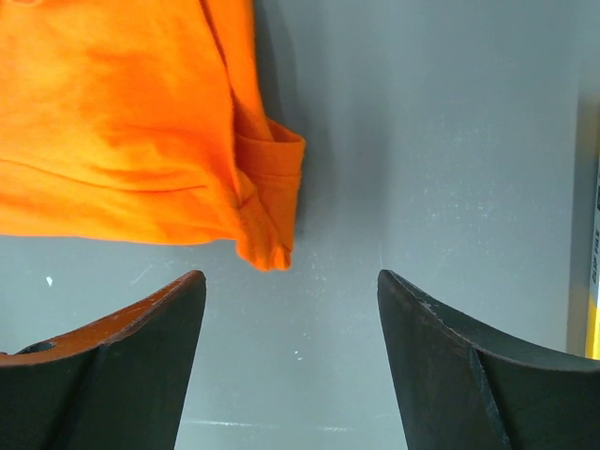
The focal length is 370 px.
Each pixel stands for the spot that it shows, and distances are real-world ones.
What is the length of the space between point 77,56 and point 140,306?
0.514ft

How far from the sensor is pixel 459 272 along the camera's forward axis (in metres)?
0.204

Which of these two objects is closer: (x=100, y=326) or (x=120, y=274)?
(x=100, y=326)

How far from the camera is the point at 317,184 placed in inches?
8.05

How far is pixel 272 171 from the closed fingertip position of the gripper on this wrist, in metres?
0.063

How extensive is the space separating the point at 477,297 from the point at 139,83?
0.215 meters

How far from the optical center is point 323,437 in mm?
255

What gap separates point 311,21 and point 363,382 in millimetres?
214

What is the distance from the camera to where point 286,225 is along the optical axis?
195 mm

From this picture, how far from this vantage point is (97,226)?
22.2cm

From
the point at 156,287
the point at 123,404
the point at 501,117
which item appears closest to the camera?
the point at 123,404

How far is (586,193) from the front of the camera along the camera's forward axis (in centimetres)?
18.0

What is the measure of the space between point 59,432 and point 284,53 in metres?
0.180

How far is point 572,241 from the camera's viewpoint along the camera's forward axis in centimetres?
18.8

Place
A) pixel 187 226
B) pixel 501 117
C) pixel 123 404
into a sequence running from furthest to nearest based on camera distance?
pixel 187 226
pixel 501 117
pixel 123 404

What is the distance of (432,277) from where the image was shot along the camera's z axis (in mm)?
208

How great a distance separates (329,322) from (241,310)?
57 millimetres

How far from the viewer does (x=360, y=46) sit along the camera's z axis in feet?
0.592

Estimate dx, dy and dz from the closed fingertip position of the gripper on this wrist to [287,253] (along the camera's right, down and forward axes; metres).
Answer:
(-0.003, -0.006, 0.049)

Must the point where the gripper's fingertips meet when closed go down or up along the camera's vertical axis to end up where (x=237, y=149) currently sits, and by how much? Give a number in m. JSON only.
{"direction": "up", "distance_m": 0.060}

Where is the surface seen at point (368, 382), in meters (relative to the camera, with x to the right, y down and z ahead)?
(0.045, 0.100, 0.236)

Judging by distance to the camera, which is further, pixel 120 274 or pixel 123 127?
pixel 120 274

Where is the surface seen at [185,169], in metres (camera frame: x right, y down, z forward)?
(-0.058, -0.030, 0.184)

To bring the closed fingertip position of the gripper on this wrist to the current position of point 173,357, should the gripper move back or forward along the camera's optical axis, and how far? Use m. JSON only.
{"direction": "back", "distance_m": 0.039}

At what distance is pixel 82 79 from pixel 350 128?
0.142 metres

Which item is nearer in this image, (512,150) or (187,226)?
(512,150)

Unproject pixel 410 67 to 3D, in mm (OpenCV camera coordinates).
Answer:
(54, -79, 179)
